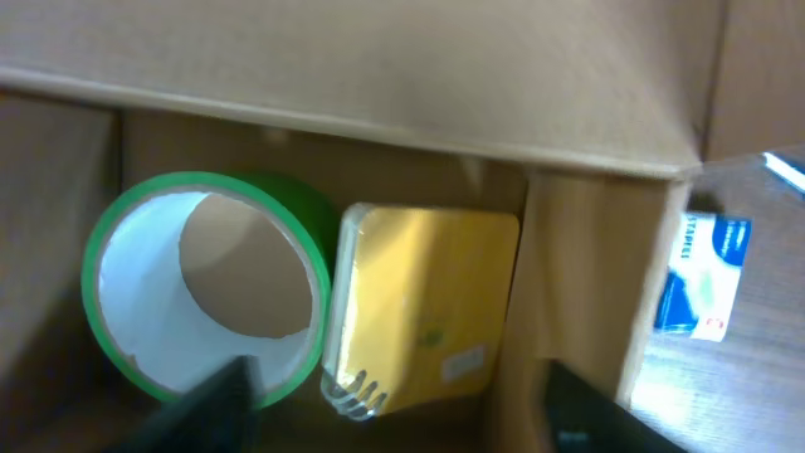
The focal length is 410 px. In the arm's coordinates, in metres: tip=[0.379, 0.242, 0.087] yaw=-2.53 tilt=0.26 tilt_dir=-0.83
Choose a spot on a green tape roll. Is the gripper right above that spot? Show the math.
Green tape roll: pixel (166, 344)
Where the gripper would land: (404, 298)
Gap right in the image ≈ -0.099 m
Gap up in the image ≈ -0.027 m
Image right, in the arm's axes = (cos(yaw), sin(yaw)) = (cos(-2.53), sin(-2.53)) = (-0.819, -0.574)
Image up, in the arm's axes = (-sin(yaw), cos(yaw)) = (0.574, -0.819)
Move = gap right · image right + gap up · image up = -0.099 · (-0.819, -0.574) + (-0.027) · (0.574, -0.819) = (0.066, 0.079) m
Goal = tip + move = (0.379, 0.242) + (0.066, 0.079) = (0.445, 0.321) m
Distance to move = √(0.066² + 0.079²) = 0.103 m
Lined up (within 0.02 m)? 0.103 ≥ 0.02, so no
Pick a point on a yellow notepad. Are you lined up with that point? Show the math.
Yellow notepad: pixel (425, 258)
Where the gripper would land: (404, 298)
Gap right in the image ≈ 0.008 m
Gap up in the image ≈ 0.013 m
Image right, in the arm's axes = (cos(yaw), sin(yaw)) = (cos(-2.53), sin(-2.53)) = (-0.819, -0.574)
Image up, in the arm's axes = (-sin(yaw), cos(yaw)) = (0.574, -0.819)
Move = gap right · image right + gap up · image up = 0.008 · (-0.819, -0.574) + 0.013 · (0.574, -0.819) = (0.001, -0.015) m
Goal = tip + move = (0.379, 0.242) + (0.001, -0.015) = (0.380, 0.227) m
Distance to move = √(0.001² + (-0.015)²) = 0.015 m
Lined up (within 0.02 m)? 0.015 < 0.02, so yes
